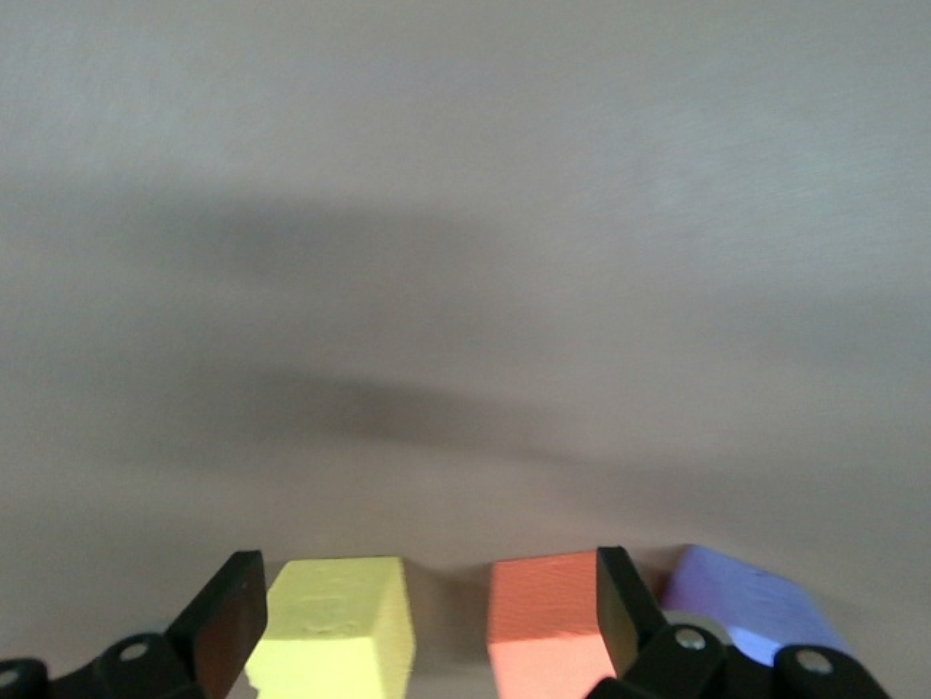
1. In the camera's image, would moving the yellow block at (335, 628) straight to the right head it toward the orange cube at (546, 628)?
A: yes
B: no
A
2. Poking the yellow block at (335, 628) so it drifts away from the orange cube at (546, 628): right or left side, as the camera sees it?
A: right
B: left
A
